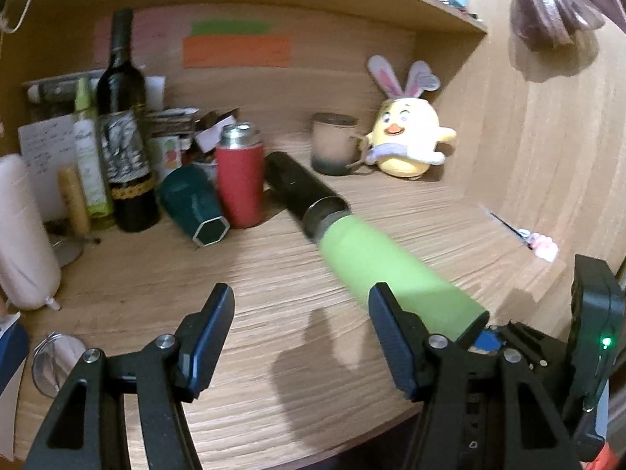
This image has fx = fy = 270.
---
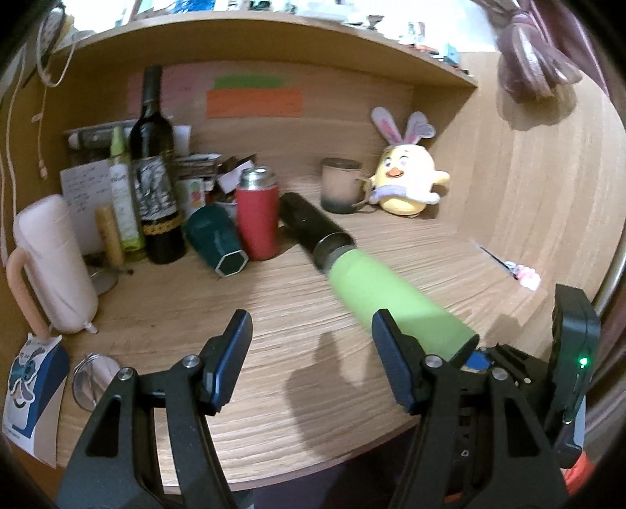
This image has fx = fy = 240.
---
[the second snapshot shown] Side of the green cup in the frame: left.
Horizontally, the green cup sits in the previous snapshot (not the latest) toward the left.
